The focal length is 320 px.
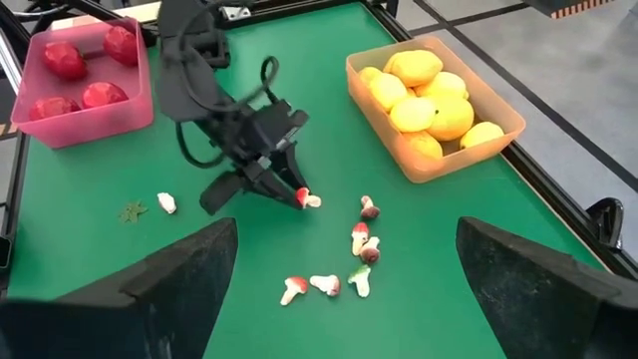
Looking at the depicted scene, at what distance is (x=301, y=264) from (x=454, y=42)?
91.26 inches

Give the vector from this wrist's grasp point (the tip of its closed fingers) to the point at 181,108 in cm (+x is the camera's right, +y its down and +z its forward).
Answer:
(-14.3, -8.7, 20.7)

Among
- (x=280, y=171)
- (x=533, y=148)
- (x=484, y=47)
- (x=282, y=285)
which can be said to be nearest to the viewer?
(x=282, y=285)

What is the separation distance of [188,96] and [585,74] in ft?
8.341

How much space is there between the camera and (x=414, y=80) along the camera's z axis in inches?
20.48

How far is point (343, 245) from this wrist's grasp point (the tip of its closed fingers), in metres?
0.335

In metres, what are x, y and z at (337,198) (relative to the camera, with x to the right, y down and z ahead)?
(0.028, 0.029, 0.477)

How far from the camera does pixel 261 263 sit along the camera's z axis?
1.383 feet

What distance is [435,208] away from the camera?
468 mm

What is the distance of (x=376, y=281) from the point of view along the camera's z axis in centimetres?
40.8

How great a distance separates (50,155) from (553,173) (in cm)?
191.1

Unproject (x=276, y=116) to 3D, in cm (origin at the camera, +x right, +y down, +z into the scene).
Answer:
(-4.7, -7.1, 36.9)

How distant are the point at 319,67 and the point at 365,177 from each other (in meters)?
0.281

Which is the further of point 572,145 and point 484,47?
point 484,47

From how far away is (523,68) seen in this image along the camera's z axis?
2065 mm

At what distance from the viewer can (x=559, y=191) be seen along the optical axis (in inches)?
18.53

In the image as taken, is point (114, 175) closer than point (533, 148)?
Yes

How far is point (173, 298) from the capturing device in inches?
2.80

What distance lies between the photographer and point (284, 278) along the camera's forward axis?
0.410 meters

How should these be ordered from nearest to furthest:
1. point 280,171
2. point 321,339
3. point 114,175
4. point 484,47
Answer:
point 321,339, point 280,171, point 114,175, point 484,47

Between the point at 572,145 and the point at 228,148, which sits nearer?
the point at 228,148

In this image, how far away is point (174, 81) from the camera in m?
0.315

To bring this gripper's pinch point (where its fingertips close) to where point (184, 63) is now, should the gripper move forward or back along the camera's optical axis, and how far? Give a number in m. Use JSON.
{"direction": "forward", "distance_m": 0.209}

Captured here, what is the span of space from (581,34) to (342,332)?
9.503ft

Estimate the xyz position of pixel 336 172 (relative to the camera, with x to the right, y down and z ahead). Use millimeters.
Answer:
(28, -11, 505)

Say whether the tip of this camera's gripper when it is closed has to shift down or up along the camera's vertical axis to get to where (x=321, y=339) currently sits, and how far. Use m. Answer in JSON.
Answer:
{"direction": "down", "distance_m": 0.165}

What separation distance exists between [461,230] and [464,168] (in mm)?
443
